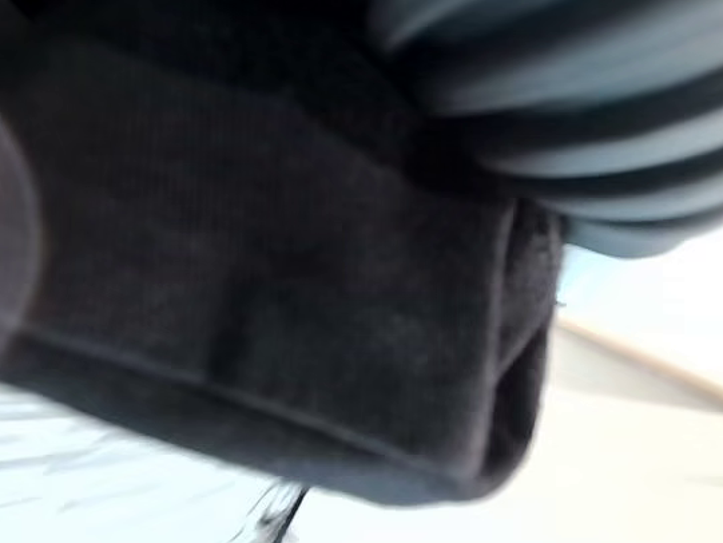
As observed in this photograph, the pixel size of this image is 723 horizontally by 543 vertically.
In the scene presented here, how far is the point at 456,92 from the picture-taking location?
6.6cm

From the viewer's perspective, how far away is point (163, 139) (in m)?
0.069

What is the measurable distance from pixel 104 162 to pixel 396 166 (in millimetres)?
50

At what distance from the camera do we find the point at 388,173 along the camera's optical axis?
75 millimetres

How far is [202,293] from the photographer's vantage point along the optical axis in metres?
0.069

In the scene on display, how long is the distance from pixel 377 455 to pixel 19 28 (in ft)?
0.370

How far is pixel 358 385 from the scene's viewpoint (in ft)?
0.236

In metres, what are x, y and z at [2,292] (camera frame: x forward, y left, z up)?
(0.066, 0.060, -0.003)

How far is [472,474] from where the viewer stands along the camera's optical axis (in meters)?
0.077

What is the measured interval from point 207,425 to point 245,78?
2.47 inches

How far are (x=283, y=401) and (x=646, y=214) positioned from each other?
0.240 feet

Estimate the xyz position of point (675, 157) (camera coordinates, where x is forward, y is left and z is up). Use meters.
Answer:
(0.065, -0.050, 0.018)

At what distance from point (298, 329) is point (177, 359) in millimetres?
21

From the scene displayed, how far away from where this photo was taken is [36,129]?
0.218 feet

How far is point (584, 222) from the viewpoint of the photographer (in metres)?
0.086

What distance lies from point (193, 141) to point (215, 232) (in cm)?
1.6

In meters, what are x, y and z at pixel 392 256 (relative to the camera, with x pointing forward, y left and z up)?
(0.075, -0.006, 0.003)

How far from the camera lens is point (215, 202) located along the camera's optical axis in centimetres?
6.9
